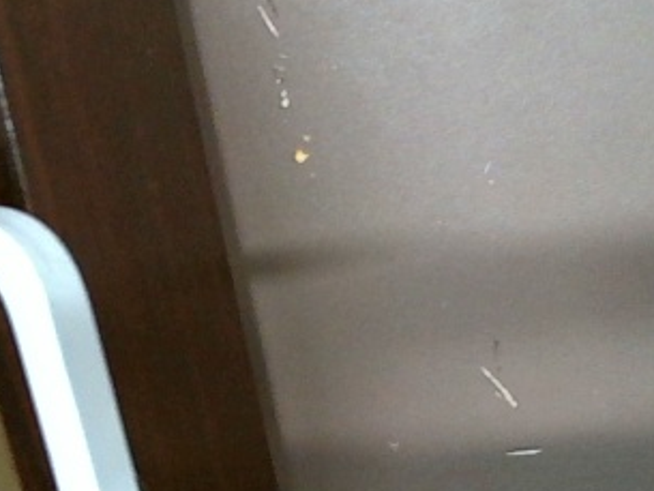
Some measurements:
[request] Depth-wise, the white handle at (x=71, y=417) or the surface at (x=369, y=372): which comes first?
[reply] The white handle at (x=71, y=417) is closest.
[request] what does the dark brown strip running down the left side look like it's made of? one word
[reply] Wood
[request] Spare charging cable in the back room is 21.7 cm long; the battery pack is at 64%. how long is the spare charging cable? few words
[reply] 21.7 cm
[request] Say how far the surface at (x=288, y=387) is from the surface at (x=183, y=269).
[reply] That's roughly 6.9 cm.
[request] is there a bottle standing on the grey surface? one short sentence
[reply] No, there's no bottle on the grey surface.
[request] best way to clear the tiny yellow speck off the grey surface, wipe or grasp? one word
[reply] Wipe
